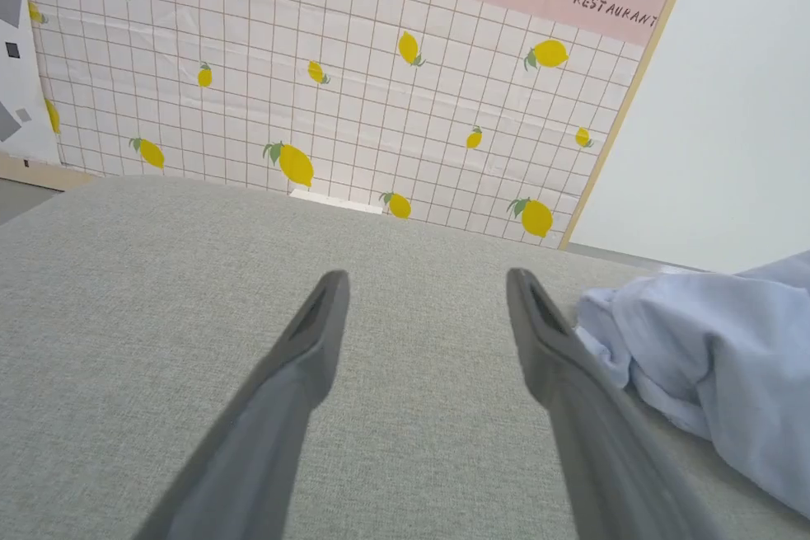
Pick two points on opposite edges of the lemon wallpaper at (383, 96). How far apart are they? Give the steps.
True size ≈ 125.7 cm
Endpoints: (37, 41), (608, 133)
Apparent size = √((608 − 37)² + (133 − 41)²) = 578 px
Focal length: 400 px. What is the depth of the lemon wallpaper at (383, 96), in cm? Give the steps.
Distance from the camera = focal length × true size ÷ apparent size = 400 × 125.7 ÷ 578 = 87.0 cm
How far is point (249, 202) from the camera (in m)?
0.427
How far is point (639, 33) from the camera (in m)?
0.785
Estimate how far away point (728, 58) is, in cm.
93.7
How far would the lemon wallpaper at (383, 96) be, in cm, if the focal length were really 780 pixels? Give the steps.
Distance from the camera = focal length × true size ÷ apparent size = 780 × 125.7 ÷ 578 = 169.6 cm
